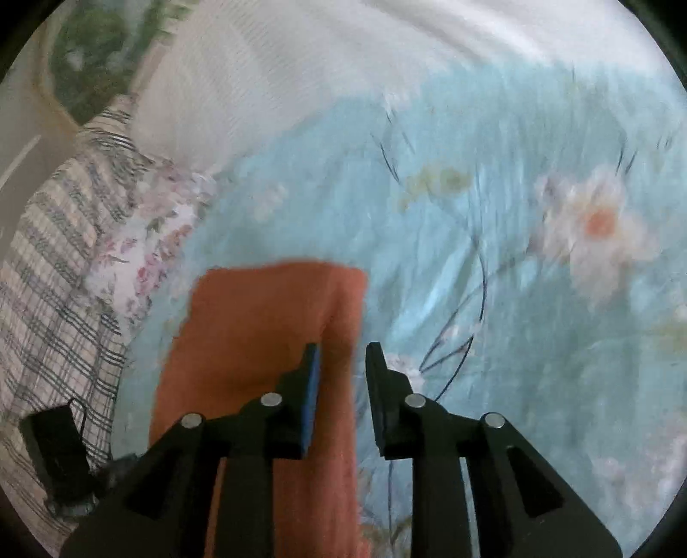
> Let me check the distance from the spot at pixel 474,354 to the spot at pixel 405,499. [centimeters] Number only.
9.3
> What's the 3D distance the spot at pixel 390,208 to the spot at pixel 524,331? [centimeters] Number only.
15.0
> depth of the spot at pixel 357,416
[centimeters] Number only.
14.8
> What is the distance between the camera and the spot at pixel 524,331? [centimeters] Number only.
12.3
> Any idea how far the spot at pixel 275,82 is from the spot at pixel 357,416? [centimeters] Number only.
45.0
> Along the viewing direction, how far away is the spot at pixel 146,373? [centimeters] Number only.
34.2
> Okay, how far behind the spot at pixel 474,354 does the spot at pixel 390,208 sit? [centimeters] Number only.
8.9
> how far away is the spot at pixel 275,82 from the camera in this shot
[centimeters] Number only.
32.2
